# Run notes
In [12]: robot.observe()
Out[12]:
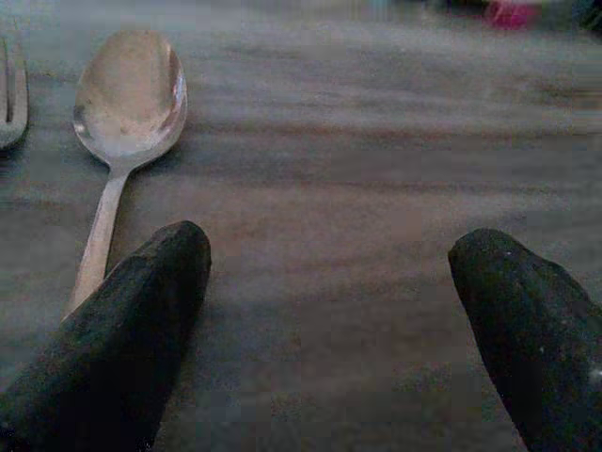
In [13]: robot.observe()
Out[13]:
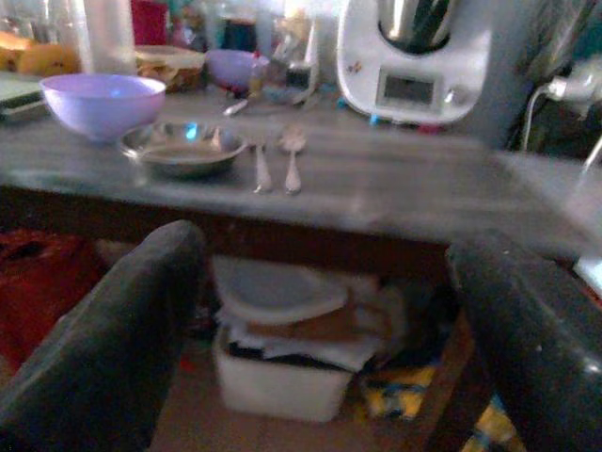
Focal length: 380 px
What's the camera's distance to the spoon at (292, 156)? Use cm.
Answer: 48.2 cm
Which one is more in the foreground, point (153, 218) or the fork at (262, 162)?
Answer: Point (153, 218)
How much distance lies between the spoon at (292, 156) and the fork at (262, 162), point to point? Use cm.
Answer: 4.7 cm
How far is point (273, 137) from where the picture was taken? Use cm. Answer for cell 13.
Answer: 54.6 cm
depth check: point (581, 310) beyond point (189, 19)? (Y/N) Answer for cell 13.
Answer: N
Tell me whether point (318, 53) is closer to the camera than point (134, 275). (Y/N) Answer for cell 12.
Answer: N
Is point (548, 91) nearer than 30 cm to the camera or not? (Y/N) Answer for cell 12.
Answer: Y
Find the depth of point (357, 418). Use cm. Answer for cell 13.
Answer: 93.9 cm
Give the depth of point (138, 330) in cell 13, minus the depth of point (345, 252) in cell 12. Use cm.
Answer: -5.1 cm
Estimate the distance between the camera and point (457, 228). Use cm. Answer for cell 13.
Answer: 37.3 cm
